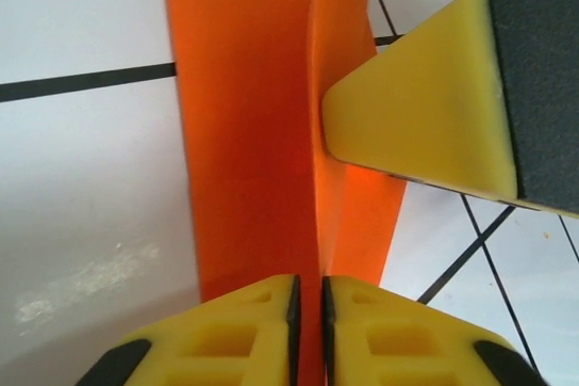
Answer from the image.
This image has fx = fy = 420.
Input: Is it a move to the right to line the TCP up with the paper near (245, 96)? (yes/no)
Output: No.
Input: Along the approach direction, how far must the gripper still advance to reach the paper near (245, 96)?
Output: 50 mm.
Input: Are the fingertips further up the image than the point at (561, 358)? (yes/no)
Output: Yes.
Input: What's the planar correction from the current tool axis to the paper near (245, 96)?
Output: Left 20 mm / up 28 mm.
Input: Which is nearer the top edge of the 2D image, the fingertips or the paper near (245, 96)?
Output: The paper near (245, 96).
